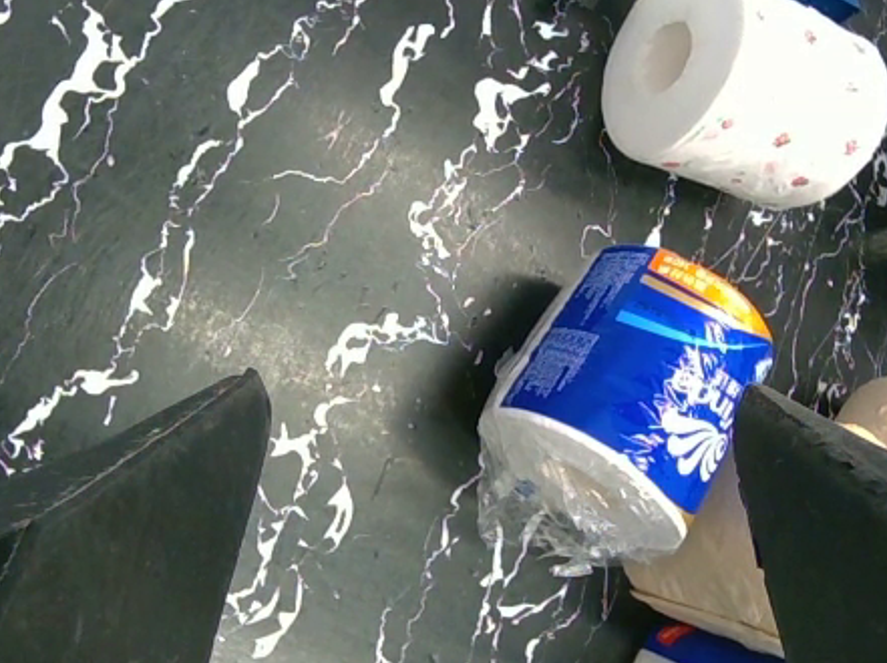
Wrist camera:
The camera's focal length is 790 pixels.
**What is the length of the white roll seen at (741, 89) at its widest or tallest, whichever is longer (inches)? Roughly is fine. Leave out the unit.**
6

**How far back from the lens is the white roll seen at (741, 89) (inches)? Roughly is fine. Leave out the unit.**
15

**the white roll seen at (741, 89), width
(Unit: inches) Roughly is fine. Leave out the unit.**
4

